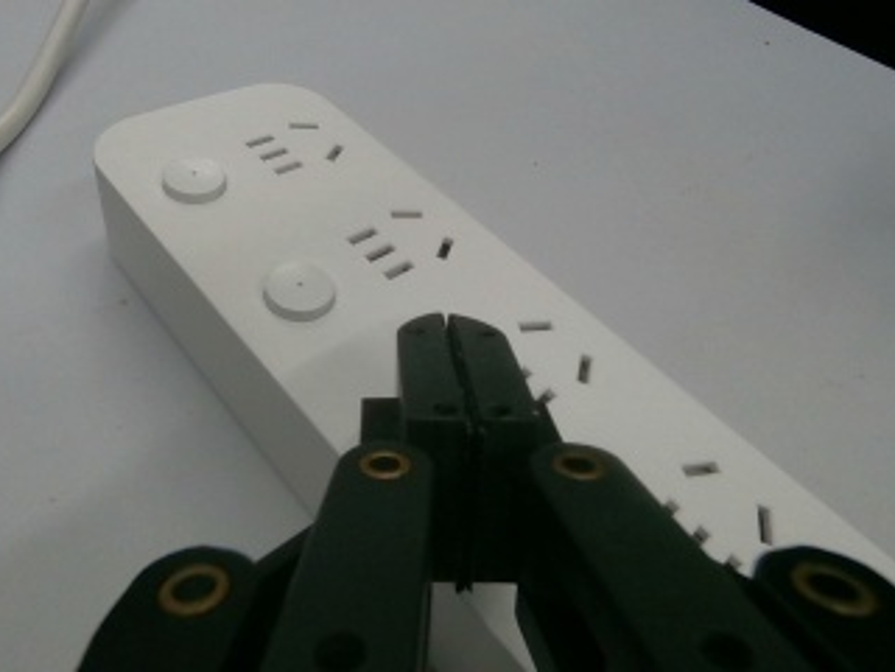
| the round button near <297, 287> est. width (inches) | 0.6 |
